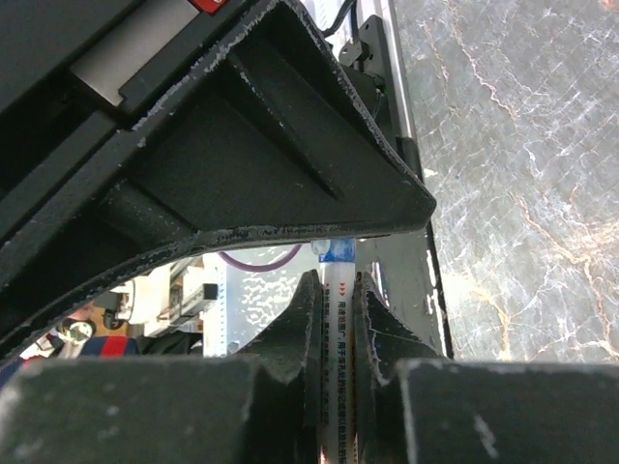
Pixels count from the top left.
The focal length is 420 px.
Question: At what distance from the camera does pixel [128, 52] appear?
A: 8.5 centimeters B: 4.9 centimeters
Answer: A

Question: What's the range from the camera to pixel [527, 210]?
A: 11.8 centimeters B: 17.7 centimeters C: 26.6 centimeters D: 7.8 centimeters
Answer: C

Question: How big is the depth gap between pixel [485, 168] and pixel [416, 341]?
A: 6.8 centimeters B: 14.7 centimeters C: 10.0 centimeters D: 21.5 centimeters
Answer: D

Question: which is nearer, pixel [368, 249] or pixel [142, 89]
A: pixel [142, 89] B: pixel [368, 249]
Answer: A

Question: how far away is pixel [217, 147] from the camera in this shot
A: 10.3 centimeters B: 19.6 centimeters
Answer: A

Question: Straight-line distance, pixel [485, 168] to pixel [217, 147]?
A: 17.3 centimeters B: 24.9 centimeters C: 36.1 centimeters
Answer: B

